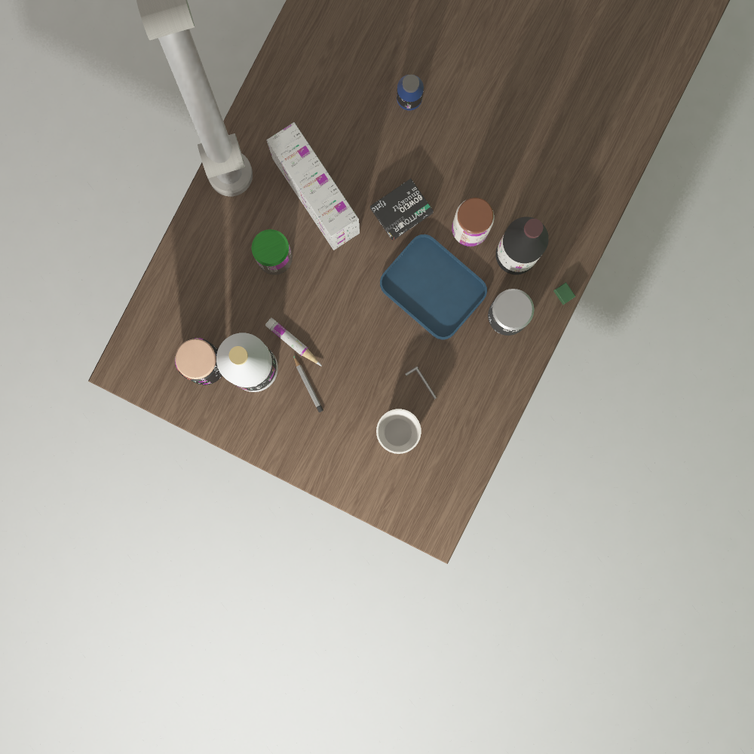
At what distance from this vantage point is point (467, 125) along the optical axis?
2.687 meters

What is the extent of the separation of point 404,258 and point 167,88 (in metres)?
0.937

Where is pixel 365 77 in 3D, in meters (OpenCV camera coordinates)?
(-0.022, -0.559, 2.692)

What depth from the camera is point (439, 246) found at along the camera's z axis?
265.8 centimetres

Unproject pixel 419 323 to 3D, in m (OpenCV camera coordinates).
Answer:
(0.078, -0.098, 2.658)

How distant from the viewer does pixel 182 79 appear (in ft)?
7.251

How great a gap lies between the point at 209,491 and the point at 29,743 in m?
0.683

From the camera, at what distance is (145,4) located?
204.0 cm

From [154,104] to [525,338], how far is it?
115.0 centimetres

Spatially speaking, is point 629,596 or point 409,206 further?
point 629,596

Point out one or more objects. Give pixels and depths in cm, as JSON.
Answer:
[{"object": "bottle", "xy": [246, 362], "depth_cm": 237.0}, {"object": "pencil", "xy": [308, 385], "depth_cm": 264.7}]

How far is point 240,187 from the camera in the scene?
264.4 cm

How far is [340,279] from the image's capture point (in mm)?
2668

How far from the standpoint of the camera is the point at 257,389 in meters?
2.593

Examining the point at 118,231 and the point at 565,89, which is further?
the point at 118,231

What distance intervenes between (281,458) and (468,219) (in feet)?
1.821

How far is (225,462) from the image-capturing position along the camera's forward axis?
3250 mm

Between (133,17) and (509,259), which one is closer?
(509,259)
